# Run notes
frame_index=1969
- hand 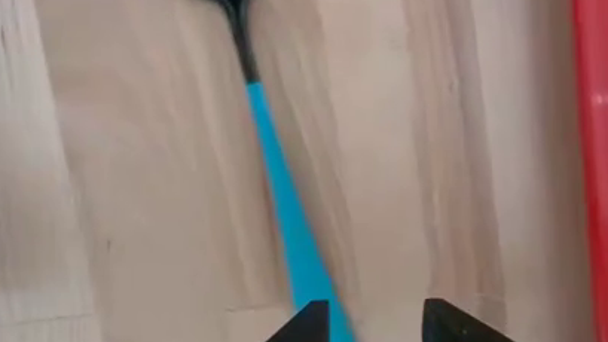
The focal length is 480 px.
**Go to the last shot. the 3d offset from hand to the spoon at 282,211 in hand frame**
That's 2.5 cm left, 0.8 cm up and 5.6 cm forward.

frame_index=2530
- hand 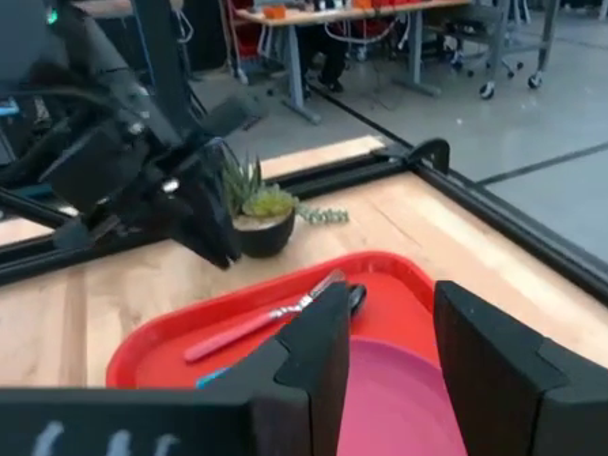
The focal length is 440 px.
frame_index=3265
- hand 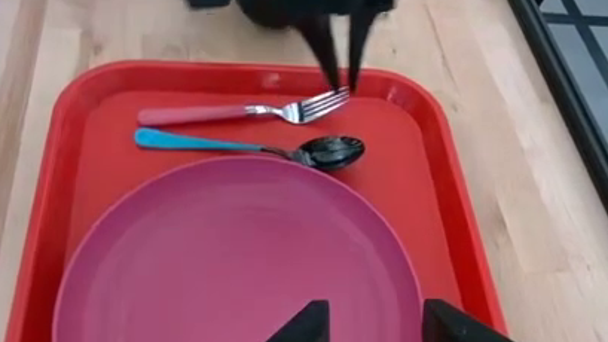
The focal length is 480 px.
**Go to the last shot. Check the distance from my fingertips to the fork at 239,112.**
The fingertips are 37.0 cm from the fork at 239,112.

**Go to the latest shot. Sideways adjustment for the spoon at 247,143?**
Around 8.4 cm left.

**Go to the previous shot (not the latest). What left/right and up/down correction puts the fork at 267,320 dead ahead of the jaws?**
Move the gripper 9.9 cm left and 21.4 cm down.

